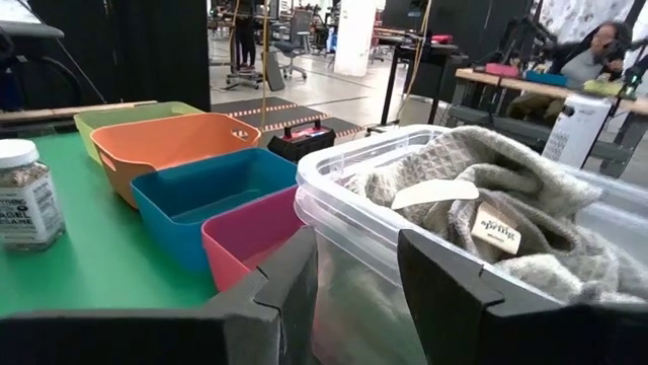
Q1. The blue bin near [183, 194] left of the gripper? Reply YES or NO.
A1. YES

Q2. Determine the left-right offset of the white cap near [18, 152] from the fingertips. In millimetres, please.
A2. 301 millimetres left

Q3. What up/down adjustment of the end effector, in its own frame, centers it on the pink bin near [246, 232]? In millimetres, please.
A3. 117 millimetres down

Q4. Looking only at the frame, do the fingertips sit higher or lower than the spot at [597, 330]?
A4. higher

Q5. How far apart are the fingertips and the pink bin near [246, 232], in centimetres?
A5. approx. 26.3 centimetres

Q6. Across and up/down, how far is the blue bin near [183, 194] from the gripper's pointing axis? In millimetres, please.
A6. 198 millimetres left / 105 millimetres down

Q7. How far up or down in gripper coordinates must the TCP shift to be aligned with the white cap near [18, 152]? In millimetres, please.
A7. 24 millimetres down

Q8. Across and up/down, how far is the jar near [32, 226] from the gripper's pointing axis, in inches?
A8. 12.2 inches left / 3.9 inches down

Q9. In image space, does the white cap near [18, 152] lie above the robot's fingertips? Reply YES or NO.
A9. YES

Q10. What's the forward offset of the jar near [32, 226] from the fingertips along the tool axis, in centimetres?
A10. approx. 19.5 centimetres

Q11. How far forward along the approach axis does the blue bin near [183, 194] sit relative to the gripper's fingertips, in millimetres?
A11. approx. 294 millimetres

